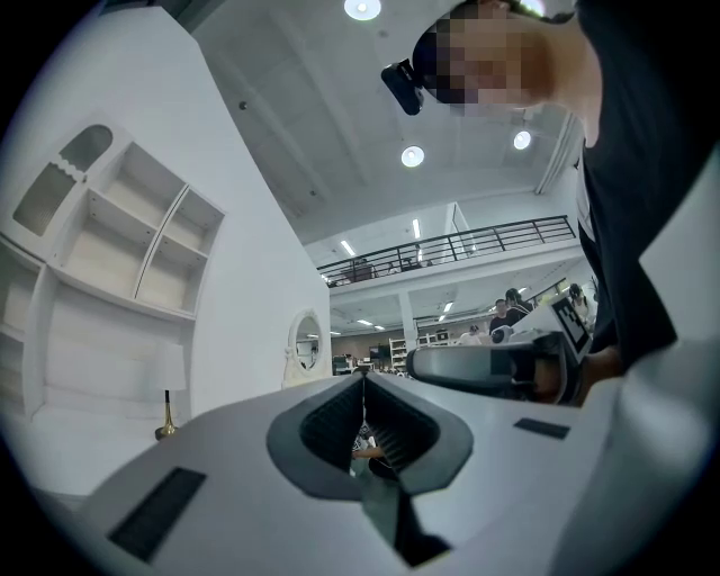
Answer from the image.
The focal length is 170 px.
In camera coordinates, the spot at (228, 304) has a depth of 0.9 meters.
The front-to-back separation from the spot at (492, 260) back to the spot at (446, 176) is 0.9 meters.
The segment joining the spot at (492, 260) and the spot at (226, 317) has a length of 4.6 meters.
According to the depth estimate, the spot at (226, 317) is 0.9 meters from the camera.
